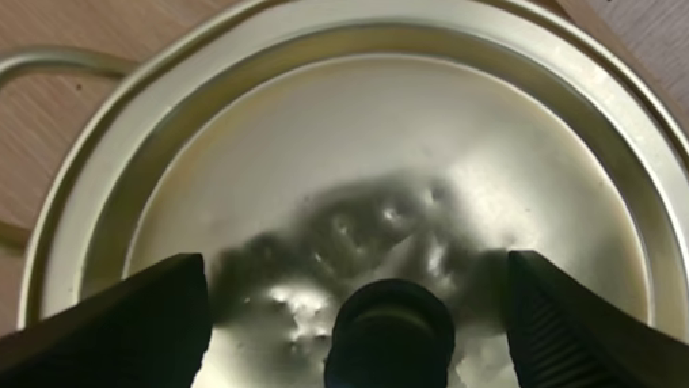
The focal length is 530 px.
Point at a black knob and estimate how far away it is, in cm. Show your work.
Location: (391, 357)
Edges: (332, 343), (446, 372)
Size in the image = sqrt((446 - 332)**2 + (372 - 343)**2) = 118 px
Physical size ~ 2.2 cm
Depth = focal length * physical size / size in the image = 530 * 2.2 / 118 = 9.9 cm
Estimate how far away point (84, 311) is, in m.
0.083
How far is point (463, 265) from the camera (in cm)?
12.4
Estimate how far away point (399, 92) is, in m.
0.130
